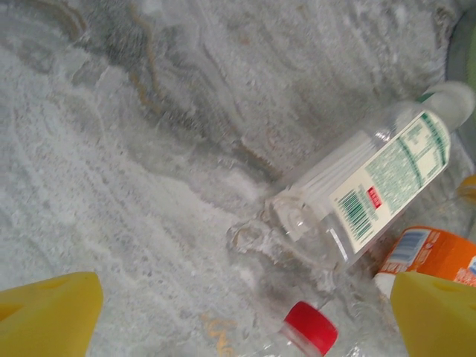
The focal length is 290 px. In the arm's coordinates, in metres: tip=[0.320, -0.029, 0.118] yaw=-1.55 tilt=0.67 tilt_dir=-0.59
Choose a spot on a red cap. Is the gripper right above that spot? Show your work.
Red cap: at (309, 327)
Spot straight below the gripper: (179, 247)
Gap right in the picture ≈ 0.070 m
Gap up in the picture ≈ -0.047 m
Picture right, in the arm's axes = (cos(yaw), sin(yaw)) = (cos(-1.55), sin(-1.55)) = (0.021, -1.000)
Picture up, in the arm's axes = (-sin(yaw), cos(yaw)) = (1.000, 0.021)
Move = gap right · picture right + gap up · picture up = 0.070 · (0.021, -1.000) + (-0.047) · (1.000, 0.021) = (-0.046, -0.071) m
New position = tip + move = (0.320, -0.029) + (-0.046, -0.071) = (0.274, -0.100) m
Length of the move = √((-0.046)² + (-0.071)²) = 0.085 m
Lined up (within 0.02 m)? 0.085 ≥ 0.02, so no
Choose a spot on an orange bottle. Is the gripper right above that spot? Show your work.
Orange bottle: at (431, 249)
Spot straight below the gripper: (179, 247)
Gap right in the picture ≈ 0.175 m
Gap up in the picture ≈ -0.007 m
Picture right, in the arm's axes = (cos(yaw), sin(yaw)) = (cos(-1.55), sin(-1.55)) = (0.021, -1.000)
Picture up, in the arm's axes = (-sin(yaw), cos(yaw)) = (1.000, 0.021)
Move = gap right · picture right + gap up · picture up = 0.175 · (0.021, -1.000) + (-0.007) · (1.000, 0.021) = (-0.003, -0.175) m
New position = tip + move = (0.320, -0.029) + (-0.003, -0.175) = (0.317, -0.204) m
Length of the move = √((-0.003)² + (-0.175)²) = 0.175 m
Lined up (within 0.02 m)? 0.175 ≥ 0.02, so no
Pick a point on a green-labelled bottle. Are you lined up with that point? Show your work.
Green-labelled bottle: at (372, 187)
Spot straight below the gripper: (179, 247)
Gap right in the picture ≈ 0.096 m
Gap up in the picture ≈ 0.037 m
Picture right, in the arm's axes = (cos(yaw), sin(yaw)) = (cos(-1.55), sin(-1.55)) = (0.021, -1.000)
Picture up, in the arm's axes = (-sin(yaw), cos(yaw)) = (1.000, 0.021)
Move = gap right · picture right + gap up · picture up = 0.096 · (0.021, -1.000) + 0.037 · (1.000, 0.021) = (0.039, -0.095) m
New position = tip + move = (0.320, -0.029) + (0.039, -0.095) = (0.359, -0.124) m
Length of the move = √(0.039² + (-0.095)²) = 0.103 m
Lined up (within 0.02 m)? 0.103 ≥ 0.02, so no
